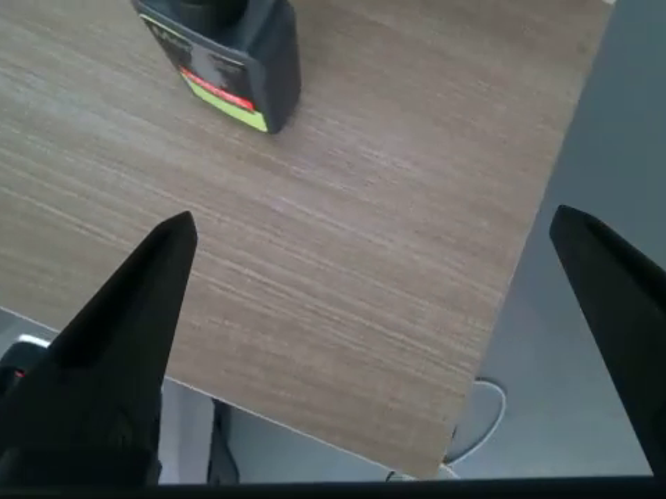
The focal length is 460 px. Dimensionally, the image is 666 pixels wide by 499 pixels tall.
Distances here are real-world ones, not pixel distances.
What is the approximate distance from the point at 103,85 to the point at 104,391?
27.0 centimetres

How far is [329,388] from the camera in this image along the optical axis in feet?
0.93

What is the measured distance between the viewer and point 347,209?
287 millimetres

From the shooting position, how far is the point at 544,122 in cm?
29.9

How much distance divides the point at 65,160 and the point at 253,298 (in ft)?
0.48

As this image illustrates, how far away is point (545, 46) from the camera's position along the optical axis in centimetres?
30.2

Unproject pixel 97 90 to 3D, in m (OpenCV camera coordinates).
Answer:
(-0.148, -0.101, 0.285)

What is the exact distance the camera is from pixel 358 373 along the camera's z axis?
11.17 inches

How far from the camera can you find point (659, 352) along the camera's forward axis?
0.262ft

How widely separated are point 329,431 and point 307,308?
78 mm

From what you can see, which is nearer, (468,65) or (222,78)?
(222,78)

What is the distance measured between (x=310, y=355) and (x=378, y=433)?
6.5 centimetres

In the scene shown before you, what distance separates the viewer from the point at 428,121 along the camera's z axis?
0.965 feet

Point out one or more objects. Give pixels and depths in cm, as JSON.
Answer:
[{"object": "pump bottle", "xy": [232, 56], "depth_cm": 18.9}]

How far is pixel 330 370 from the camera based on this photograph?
0.28m

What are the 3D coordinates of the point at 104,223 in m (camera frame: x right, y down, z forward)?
(-0.141, -0.016, 0.279)

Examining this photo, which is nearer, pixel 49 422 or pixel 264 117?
pixel 49 422

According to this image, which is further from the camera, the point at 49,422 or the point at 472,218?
the point at 472,218
